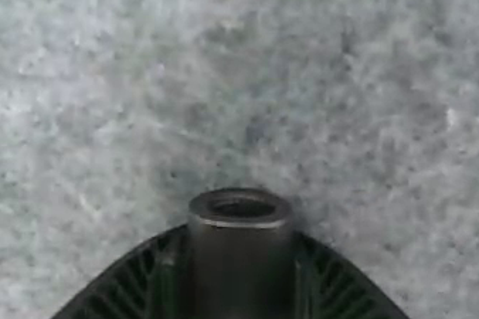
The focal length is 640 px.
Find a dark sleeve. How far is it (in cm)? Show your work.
Pixel: (235, 301)
Edges: (178, 295), (296, 299)
Apparent span = √((296 - 178)² + (299 - 295)²) = 118 px
Physical span ≈ 2.1 cm
Depth = focal length × physical span / apparent span = 640 × 2.1 / 118 = 11.4 cm
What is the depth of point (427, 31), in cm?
10.9
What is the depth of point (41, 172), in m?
0.12
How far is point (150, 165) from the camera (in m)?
0.12
